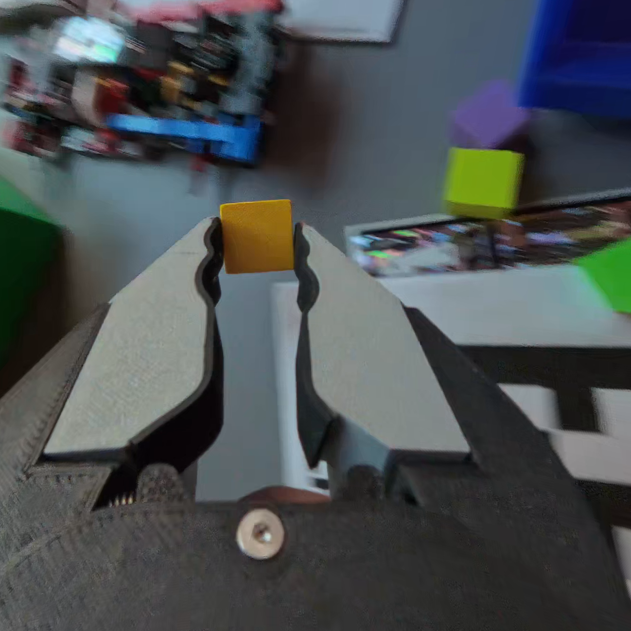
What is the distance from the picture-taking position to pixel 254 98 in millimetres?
189

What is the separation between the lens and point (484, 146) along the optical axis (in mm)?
185

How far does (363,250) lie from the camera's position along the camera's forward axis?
0.225 meters

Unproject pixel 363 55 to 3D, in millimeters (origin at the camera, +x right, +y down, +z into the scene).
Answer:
(28, -156, 219)

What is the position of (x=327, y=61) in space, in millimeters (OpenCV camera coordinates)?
(7, -158, 225)

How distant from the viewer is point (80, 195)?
0.279 metres

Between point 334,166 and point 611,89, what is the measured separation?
0.404ft

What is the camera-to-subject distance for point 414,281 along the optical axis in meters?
0.218

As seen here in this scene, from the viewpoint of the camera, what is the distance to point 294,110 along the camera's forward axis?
23.1 cm

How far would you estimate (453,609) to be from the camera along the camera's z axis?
5.1 centimetres

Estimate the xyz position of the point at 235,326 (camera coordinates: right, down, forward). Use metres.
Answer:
(-0.053, 0.004, 0.248)

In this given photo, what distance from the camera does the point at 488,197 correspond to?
0.185 m

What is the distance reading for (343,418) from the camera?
0.238 ft
